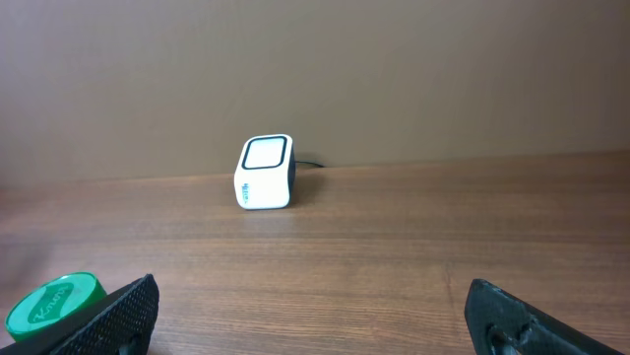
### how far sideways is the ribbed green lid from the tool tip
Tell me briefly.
Estimate: 205mm left.

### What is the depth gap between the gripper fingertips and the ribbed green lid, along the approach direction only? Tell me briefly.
Looks like 132mm.

